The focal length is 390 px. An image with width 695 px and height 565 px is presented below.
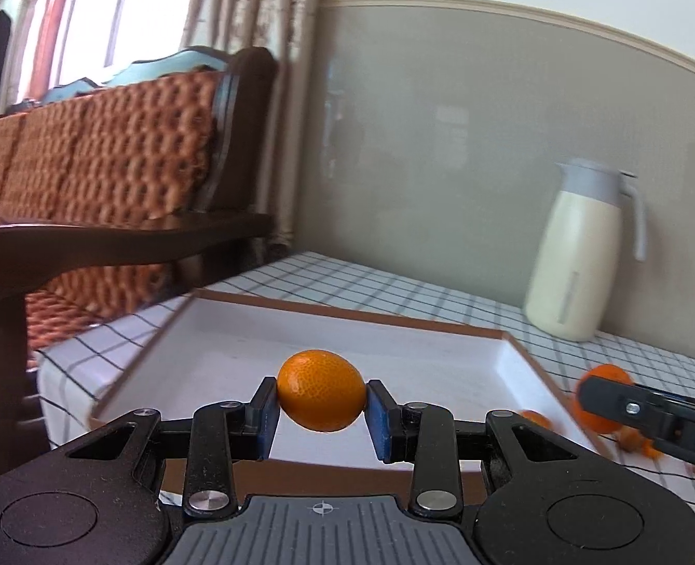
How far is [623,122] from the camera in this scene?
0.531m

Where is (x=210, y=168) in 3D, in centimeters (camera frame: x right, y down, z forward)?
(-24.1, -20.6, 64.3)

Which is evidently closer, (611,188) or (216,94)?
(611,188)

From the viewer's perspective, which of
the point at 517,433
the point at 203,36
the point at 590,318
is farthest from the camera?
the point at 203,36

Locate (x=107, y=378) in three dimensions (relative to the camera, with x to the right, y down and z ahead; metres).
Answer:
(-0.199, 0.079, 0.271)

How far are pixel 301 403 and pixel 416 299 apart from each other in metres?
0.483

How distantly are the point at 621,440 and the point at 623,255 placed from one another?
438 mm

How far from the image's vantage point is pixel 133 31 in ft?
3.334

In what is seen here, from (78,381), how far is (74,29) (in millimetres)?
1860

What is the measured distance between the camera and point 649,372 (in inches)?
17.65

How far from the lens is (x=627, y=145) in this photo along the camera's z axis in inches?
21.17

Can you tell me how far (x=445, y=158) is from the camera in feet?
2.226

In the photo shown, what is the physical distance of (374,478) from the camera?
0.181 metres

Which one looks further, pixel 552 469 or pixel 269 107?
pixel 269 107

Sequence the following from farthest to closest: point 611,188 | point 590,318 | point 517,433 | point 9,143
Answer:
1. point 9,143
2. point 590,318
3. point 611,188
4. point 517,433

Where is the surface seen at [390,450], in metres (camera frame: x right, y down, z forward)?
(0.012, 0.044, 0.095)

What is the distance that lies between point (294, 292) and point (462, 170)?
15.06 inches

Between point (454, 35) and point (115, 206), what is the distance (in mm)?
755

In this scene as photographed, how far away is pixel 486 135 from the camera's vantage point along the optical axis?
2.101 ft

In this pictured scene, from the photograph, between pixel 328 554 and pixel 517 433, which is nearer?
pixel 328 554

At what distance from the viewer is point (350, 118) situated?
2.383 feet

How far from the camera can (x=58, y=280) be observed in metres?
0.750

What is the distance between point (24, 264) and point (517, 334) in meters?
0.620
